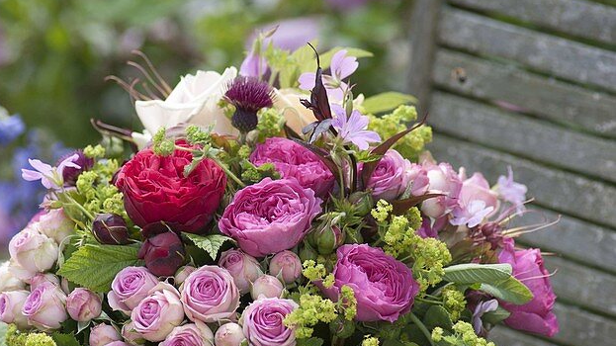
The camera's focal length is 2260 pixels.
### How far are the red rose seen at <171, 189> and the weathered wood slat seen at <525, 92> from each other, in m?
~0.56 metres.

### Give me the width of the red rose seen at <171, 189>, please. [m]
~0.06 metres.

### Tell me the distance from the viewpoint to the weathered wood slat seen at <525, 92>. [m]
~1.76 metres.

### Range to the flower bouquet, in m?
~1.28 metres.

